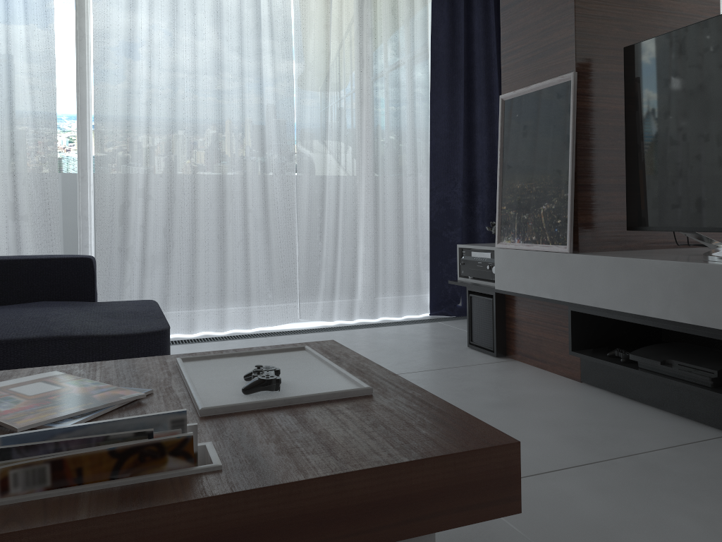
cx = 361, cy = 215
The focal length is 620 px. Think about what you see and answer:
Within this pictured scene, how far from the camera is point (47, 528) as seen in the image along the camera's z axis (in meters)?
0.65

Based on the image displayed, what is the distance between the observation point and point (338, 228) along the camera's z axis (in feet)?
12.6

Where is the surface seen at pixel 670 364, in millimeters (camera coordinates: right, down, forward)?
(990, 477, 1994)

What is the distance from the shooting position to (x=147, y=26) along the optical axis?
11.3ft

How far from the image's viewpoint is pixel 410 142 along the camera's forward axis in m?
4.04

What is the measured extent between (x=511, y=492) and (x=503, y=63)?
2323mm

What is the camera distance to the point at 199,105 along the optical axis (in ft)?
11.6

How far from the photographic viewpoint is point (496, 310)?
286 cm

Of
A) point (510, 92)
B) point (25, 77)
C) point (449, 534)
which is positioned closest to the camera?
point (449, 534)

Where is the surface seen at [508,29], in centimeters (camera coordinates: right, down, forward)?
(67, -84, 282)

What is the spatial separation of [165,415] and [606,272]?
180 cm

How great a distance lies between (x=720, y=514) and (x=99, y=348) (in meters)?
1.76

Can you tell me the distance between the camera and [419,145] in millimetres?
4097

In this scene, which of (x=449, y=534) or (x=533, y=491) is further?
(x=533, y=491)

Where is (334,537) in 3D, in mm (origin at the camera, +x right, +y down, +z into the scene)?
(-33, 397, 768)

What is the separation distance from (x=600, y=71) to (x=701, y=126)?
509 mm

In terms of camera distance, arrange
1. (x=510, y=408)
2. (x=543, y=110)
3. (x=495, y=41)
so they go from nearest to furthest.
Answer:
(x=510, y=408) → (x=543, y=110) → (x=495, y=41)

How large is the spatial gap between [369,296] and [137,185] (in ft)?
5.01

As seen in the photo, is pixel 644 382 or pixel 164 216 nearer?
pixel 644 382

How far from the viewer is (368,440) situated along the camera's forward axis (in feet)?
2.90

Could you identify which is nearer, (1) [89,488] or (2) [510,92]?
(1) [89,488]

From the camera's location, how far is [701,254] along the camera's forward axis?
2229 mm

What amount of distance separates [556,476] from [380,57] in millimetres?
2983
